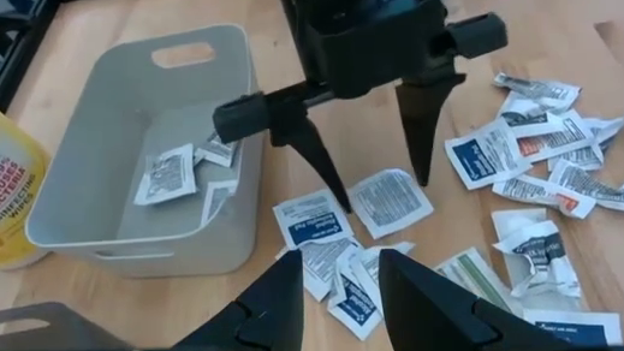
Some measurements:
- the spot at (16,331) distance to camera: 0.24 meters
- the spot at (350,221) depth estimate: 0.29 meters
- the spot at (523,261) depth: 0.25 meters
